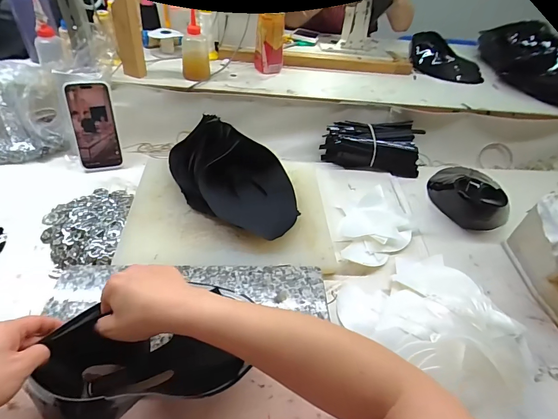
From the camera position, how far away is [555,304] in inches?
20.79

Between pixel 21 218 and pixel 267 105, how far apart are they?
0.537 m

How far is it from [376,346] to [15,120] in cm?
79.7

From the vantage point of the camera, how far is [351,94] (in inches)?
33.99

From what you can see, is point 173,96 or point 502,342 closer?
point 502,342

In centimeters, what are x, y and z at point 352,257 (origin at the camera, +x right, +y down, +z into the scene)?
(12.2, 8.0, 57.2)

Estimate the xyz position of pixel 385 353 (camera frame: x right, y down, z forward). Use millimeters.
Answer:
(88, 119, 285)

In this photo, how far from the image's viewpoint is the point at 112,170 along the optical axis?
28.02 inches

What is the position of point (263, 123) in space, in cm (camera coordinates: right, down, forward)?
(-3.7, -20.6, 82.3)

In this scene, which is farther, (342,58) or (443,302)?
(342,58)

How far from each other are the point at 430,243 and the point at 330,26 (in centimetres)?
88.4

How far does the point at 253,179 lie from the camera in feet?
2.103

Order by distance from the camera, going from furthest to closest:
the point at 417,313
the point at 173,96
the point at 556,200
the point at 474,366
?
the point at 173,96
the point at 556,200
the point at 417,313
the point at 474,366

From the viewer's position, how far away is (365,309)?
0.510 m

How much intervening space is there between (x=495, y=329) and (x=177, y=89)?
0.779m

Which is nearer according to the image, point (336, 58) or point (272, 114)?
point (272, 114)

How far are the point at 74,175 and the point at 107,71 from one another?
0.716 ft

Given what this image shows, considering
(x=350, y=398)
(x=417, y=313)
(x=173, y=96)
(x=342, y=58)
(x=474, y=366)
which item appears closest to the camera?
(x=350, y=398)

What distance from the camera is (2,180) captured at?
2.155ft

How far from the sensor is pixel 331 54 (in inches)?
40.14

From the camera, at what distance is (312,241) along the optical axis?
0.583m

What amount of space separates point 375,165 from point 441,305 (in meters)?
0.368

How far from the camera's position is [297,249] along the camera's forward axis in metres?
0.564
